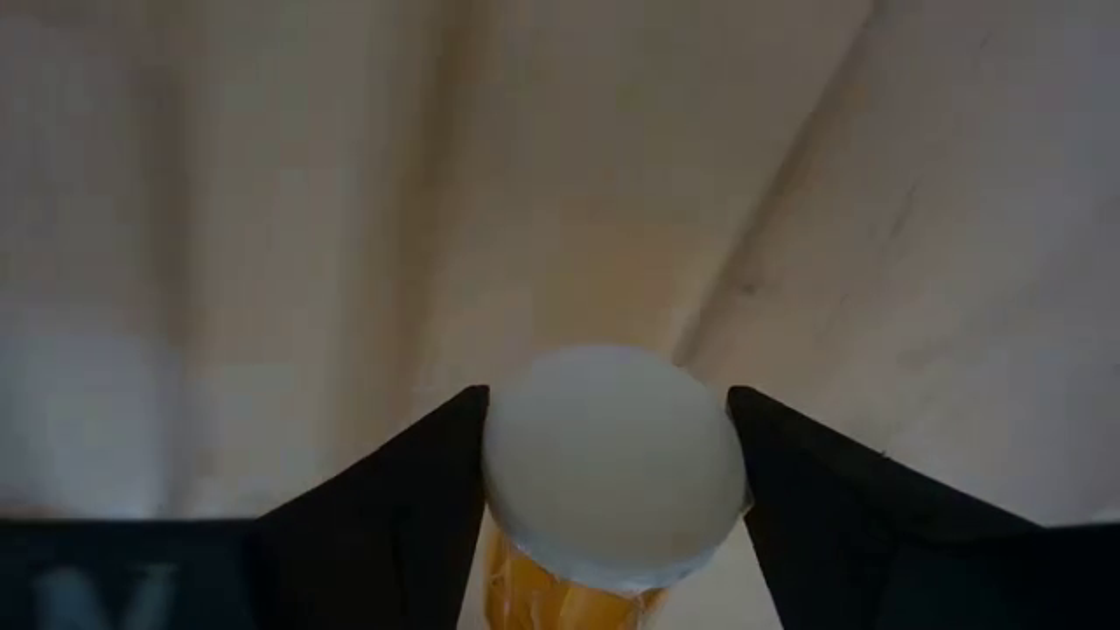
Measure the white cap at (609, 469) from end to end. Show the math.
Real size ≈ 4.2 cm
Opposite edges: (485, 469), (744, 469)
Size in pixels = 744 - 485 = 259 px
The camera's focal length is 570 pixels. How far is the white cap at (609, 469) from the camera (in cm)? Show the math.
Depth = focal length × real size / size in pixels = 570 × 4.2 / 259 = 9.2 cm
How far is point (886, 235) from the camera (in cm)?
13.1
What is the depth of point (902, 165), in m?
0.122
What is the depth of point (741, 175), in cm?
12.7
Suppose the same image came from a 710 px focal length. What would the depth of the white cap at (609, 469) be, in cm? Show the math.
Depth = focal length × real size / size in pixels = 710 × 4.2 / 259 = 11.5 cm
